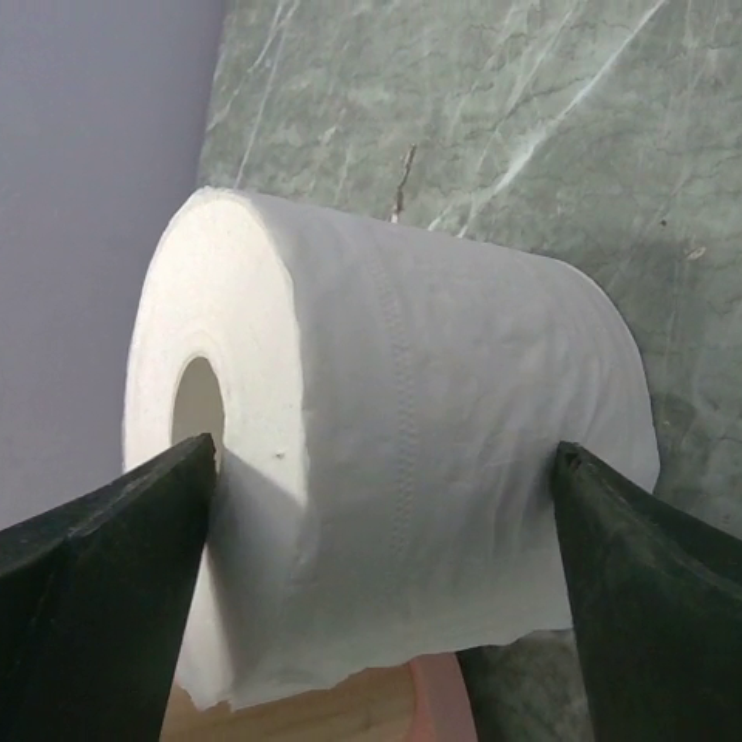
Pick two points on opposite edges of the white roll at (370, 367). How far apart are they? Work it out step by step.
Real size ≈ 9.9 cm
Endpoints: (332, 210), (441, 651)
Size in pixels = √((441 − 332)² + (651 − 210)²) = 454 px
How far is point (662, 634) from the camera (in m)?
0.083
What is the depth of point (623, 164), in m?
0.183
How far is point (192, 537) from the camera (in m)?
0.128
